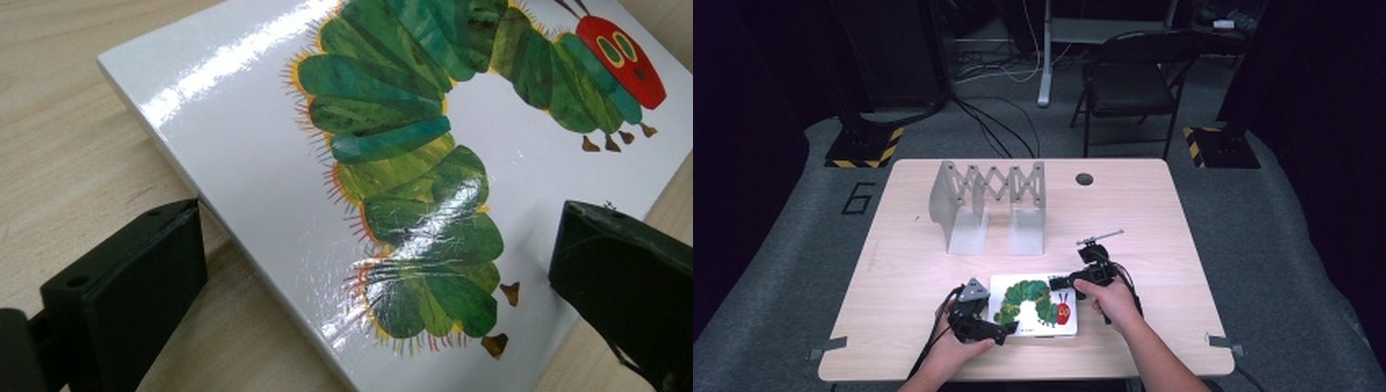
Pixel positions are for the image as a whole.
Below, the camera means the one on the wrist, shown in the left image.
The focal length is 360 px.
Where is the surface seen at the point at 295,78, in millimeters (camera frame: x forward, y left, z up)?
(94, 14, 31)

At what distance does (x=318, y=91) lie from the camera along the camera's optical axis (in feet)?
0.308

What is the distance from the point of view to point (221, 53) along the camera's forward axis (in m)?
0.092

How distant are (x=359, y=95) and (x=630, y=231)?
69mm

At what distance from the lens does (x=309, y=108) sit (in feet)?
0.300

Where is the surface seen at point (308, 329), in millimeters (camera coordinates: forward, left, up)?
(74, 8, -28)

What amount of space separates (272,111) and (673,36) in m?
0.297

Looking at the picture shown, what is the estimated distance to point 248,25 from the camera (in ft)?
0.316

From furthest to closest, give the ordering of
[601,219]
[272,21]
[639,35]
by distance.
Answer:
[639,35] > [272,21] > [601,219]

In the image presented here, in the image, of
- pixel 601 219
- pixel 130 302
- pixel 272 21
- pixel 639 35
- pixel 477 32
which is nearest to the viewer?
pixel 130 302

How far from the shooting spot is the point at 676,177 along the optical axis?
167 mm

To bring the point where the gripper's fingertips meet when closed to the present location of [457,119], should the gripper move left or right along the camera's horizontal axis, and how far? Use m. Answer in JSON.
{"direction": "right", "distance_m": 0.022}

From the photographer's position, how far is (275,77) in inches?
3.66

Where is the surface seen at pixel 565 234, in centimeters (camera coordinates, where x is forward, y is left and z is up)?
(8.6, -5.3, -0.9)

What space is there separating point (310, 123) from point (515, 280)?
0.215ft

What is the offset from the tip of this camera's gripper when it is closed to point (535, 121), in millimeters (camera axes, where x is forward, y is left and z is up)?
(1, -51, 32)

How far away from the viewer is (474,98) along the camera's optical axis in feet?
0.354

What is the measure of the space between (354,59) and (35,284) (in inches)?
3.93

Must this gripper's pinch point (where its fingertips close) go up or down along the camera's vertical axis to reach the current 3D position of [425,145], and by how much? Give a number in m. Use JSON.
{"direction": "up", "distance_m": 0.021}

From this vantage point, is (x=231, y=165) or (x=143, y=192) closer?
(x=231, y=165)

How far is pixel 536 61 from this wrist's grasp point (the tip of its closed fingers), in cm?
8.3

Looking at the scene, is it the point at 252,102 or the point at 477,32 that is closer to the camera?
the point at 252,102

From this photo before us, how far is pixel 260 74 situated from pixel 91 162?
0.059 meters

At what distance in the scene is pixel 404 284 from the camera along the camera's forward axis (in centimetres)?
8.2

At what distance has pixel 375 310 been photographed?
7.8 centimetres

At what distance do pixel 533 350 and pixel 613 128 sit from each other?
0.310 ft

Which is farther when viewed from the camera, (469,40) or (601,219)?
(469,40)
